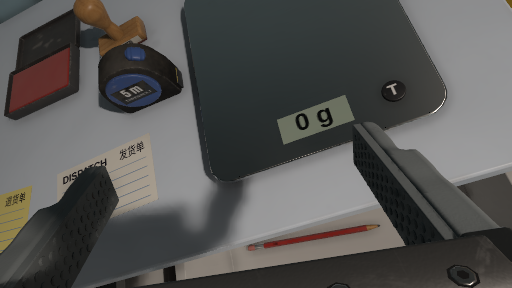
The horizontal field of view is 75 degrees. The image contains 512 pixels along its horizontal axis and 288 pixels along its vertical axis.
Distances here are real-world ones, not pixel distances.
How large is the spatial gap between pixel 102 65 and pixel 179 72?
0.08 metres

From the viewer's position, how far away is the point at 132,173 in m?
0.34

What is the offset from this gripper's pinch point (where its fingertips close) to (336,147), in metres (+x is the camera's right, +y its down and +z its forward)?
(0.075, -0.006, 0.110)

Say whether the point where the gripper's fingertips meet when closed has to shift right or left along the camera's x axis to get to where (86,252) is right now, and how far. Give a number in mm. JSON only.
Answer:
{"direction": "left", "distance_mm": 52}

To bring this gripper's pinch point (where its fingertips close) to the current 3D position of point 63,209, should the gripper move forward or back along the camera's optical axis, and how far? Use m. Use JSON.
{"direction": "back", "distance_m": 0.032}

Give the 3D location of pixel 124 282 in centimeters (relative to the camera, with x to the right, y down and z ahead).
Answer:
(-14.6, 15.4, 36.9)

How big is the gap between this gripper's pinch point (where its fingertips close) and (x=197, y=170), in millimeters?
174

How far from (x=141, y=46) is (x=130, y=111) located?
0.08 m

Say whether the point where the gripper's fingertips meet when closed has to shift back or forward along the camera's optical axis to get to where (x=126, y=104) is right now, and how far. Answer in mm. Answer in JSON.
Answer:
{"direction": "forward", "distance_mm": 198}

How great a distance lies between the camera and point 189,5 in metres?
0.38

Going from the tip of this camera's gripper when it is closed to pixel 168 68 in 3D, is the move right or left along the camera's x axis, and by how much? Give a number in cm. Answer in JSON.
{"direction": "left", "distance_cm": 7.9}

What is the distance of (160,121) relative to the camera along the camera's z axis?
35.6 centimetres

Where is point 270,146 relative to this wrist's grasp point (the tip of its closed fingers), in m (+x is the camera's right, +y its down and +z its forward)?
(0.023, -0.007, 0.128)

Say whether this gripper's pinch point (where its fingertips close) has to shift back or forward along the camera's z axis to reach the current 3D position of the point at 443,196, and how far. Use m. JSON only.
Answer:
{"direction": "back", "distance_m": 0.059}

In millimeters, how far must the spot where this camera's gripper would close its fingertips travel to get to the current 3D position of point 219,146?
148

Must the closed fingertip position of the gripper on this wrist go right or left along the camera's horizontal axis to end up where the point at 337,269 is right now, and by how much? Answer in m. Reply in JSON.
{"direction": "right", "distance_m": 0.026}

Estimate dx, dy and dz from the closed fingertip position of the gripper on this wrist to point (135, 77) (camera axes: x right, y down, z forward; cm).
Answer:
(-10.3, -7.2, 16.3)

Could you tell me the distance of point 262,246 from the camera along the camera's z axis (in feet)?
1.47

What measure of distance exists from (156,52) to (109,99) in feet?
0.23

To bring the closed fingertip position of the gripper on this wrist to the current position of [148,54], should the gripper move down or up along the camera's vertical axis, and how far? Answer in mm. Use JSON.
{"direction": "up", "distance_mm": 96}
